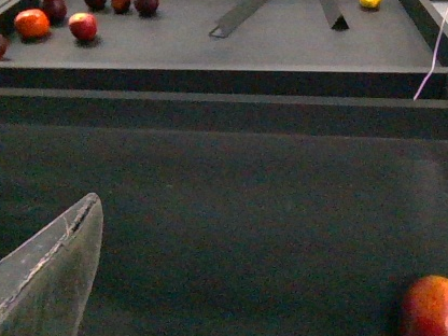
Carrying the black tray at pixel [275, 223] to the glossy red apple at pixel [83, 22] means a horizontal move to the left in the frame.
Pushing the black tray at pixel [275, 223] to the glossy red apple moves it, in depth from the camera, farther
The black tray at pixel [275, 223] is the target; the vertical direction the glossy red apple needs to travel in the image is down.
